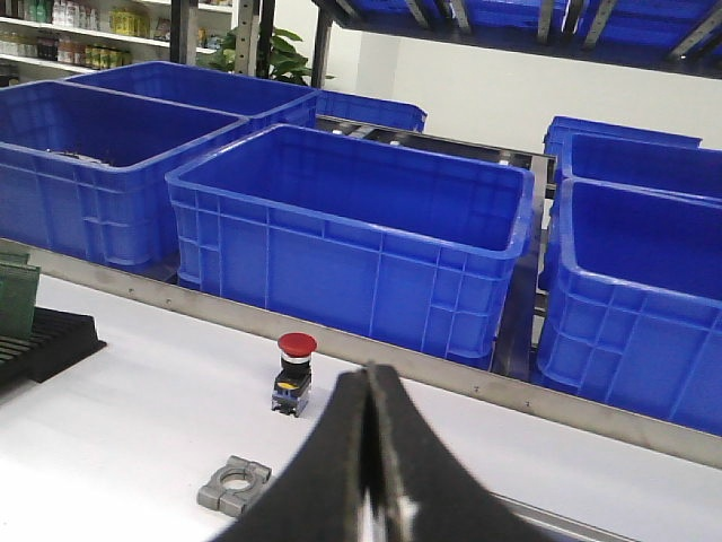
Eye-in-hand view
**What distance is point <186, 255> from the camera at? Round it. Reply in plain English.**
0.69 meters, roughly.

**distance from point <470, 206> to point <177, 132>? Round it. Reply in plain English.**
Straight line: 0.54 meters.

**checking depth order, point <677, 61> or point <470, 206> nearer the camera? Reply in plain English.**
Pretty sure it's point <470, 206>.

